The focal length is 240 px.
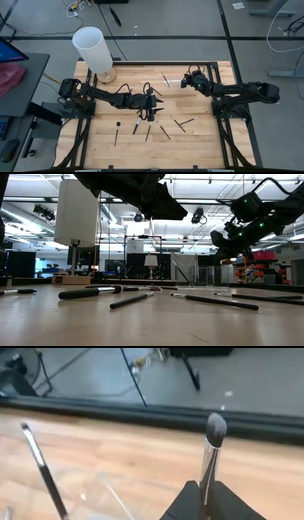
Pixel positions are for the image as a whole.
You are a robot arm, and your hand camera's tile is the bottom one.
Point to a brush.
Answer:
(212, 457)

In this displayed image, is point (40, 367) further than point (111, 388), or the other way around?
point (40, 367)

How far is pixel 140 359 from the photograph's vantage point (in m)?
2.681

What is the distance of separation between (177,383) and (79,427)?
1.775 m

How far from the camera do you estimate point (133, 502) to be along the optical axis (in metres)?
0.254

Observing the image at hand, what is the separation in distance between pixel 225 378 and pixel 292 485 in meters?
1.837

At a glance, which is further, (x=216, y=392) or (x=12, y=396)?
(x=216, y=392)

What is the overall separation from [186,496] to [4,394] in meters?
0.579

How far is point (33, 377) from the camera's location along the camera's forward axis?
109.89 inches

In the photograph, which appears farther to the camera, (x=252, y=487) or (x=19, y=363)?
(x=19, y=363)

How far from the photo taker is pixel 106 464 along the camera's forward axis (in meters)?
0.313

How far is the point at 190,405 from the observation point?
1807 mm

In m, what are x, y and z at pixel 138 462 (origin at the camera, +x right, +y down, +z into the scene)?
(-0.016, 0.035, 0.298)

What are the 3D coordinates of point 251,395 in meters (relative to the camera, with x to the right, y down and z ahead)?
(0.708, -0.273, 1.670)

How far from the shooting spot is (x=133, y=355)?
2.822 meters

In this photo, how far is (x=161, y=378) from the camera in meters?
2.239

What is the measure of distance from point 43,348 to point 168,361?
97.36 inches

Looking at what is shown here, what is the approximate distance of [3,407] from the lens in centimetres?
53.9
